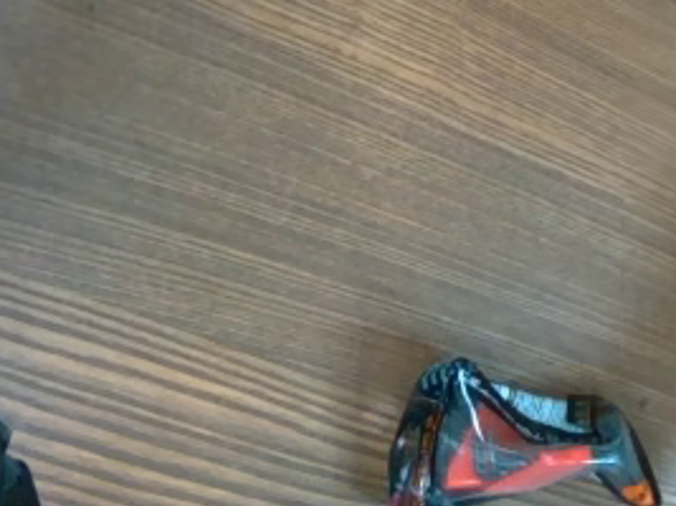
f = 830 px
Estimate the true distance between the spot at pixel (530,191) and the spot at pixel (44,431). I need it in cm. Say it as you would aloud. twenty-two centimetres
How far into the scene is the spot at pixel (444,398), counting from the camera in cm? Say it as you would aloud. thirty-four centimetres
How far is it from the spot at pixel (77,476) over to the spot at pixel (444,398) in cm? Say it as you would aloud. fourteen centimetres
